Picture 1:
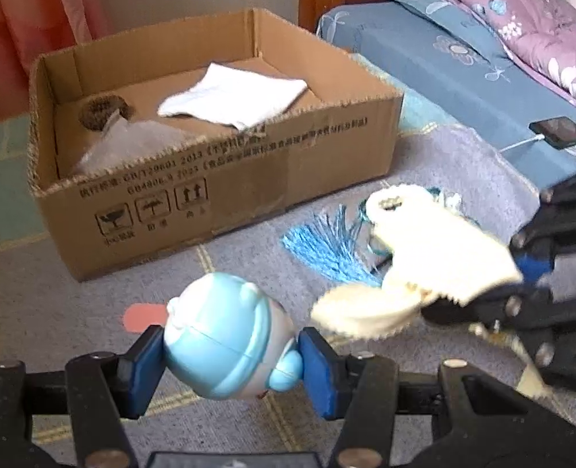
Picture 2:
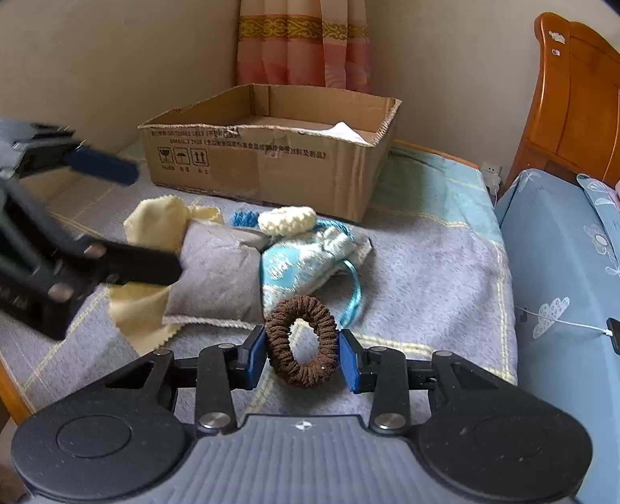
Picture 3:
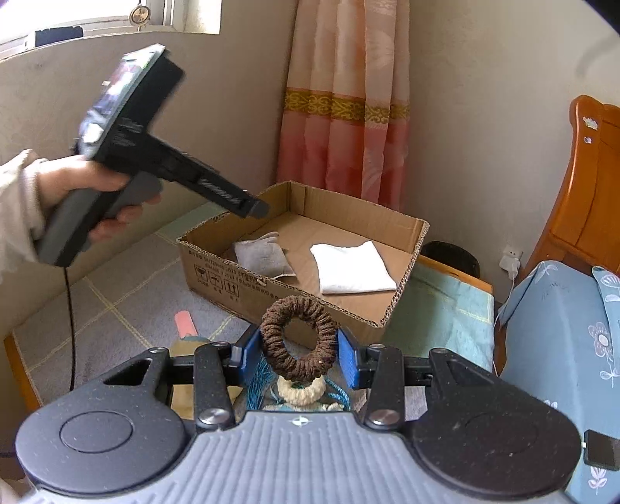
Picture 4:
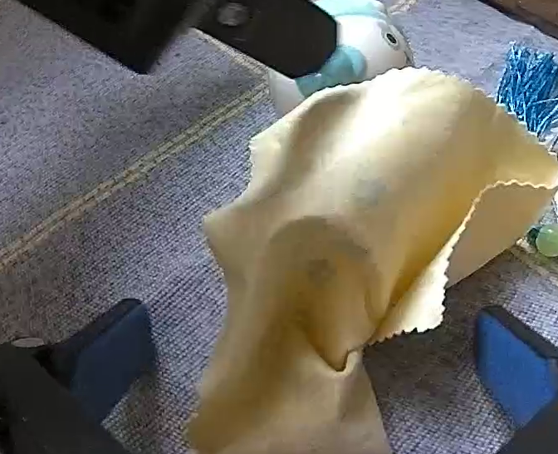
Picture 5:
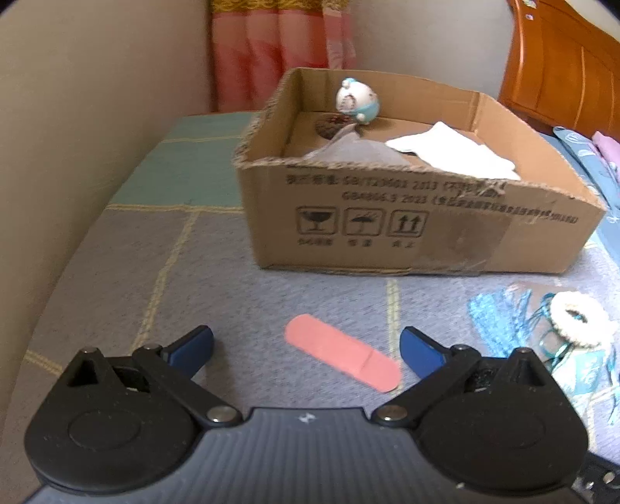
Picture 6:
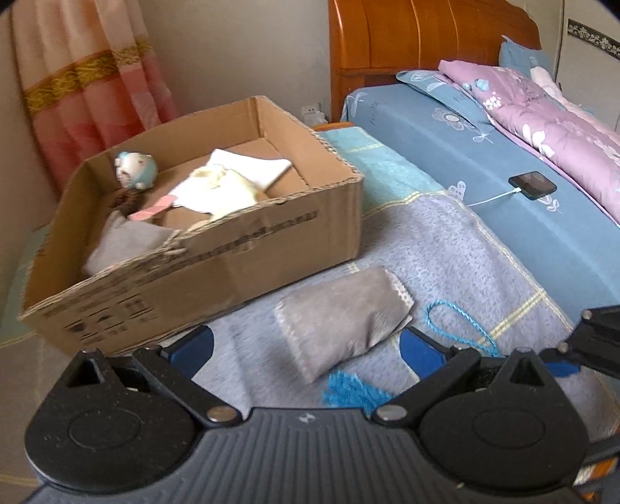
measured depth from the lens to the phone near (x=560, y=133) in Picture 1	0.666 m.
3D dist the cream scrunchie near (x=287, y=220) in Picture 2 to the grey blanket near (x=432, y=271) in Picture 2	0.122 m.
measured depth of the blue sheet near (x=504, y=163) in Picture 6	0.551 m.
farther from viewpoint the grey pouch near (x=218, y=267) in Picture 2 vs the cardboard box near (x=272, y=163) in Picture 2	The cardboard box.
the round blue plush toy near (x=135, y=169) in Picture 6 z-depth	0.271 m.
